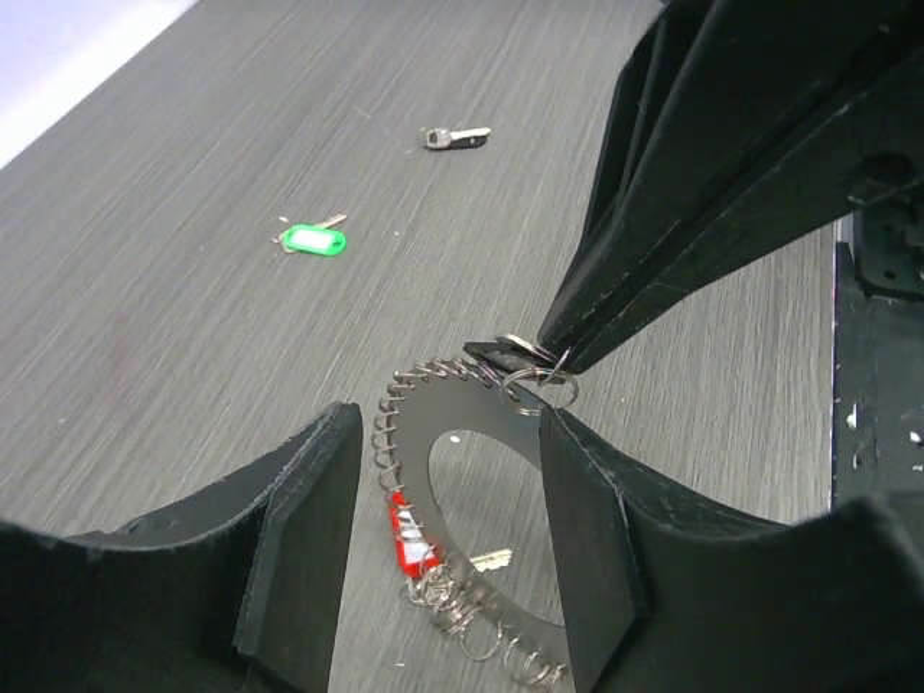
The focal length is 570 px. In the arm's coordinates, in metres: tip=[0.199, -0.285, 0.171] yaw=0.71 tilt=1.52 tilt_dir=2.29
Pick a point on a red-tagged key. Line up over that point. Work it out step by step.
Red-tagged key: at (412, 555)
Where the gripper would land: (499, 575)
Gap right in the picture ≈ -0.039 m
Gap up in the picture ≈ 0.006 m
Picture right, in the arm's axes = (cos(yaw), sin(yaw)) = (cos(0.71), sin(0.71)) = (0.758, 0.652)
Picture up, in the arm's axes = (-sin(yaw), cos(yaw)) = (-0.652, 0.758)
Move = gap right × picture right + gap up × picture up = -0.039 × (0.758, 0.652) + 0.006 × (-0.652, 0.758) = (-0.033, -0.021) m
New position = tip + move = (0.199, -0.285) + (-0.033, -0.021) = (0.166, -0.306) m
Length of the move = √((-0.033)² + (-0.021)²) = 0.039 m
Lined up to begin with (within 0.02 m)? 0.039 ≥ 0.02, so no
